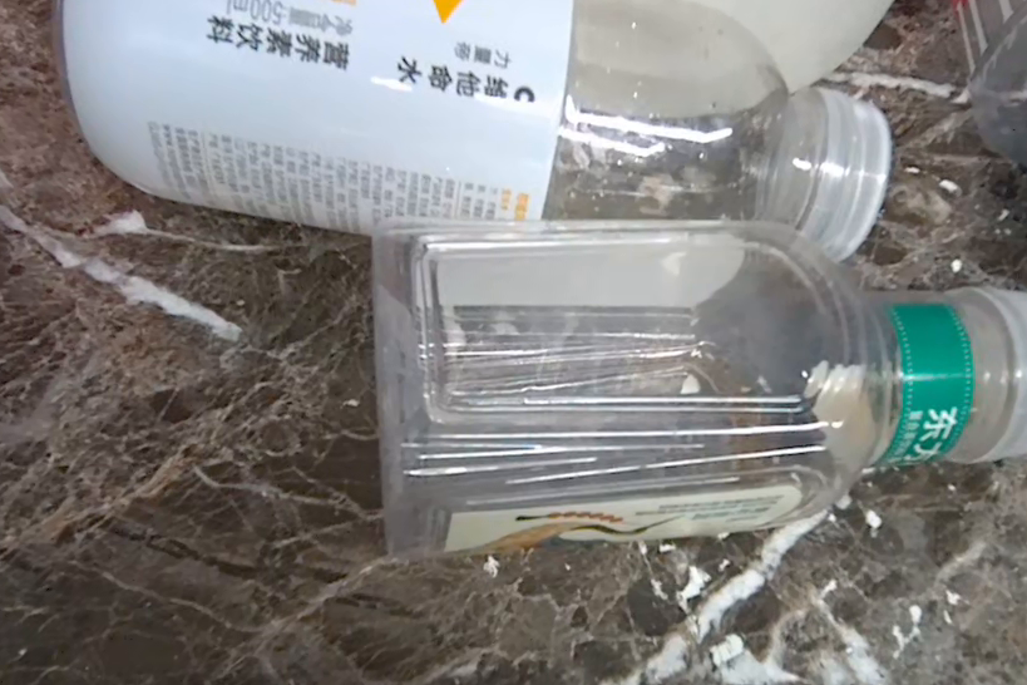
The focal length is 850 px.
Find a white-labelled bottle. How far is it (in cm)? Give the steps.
Location: (321, 64)
Edge pixels: (58, 6), (883, 189)
Size in pixels = sqrt((883 - 58)^2 + (189 - 6)^2) = 845 px
Physical size ≈ 18.4 cm
Depth = focal length * physical size / size in pixels = 850 * 18.4 / 845 = 18.5 cm
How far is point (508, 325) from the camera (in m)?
0.161
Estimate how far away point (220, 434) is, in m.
0.204
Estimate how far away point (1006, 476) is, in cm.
24.0
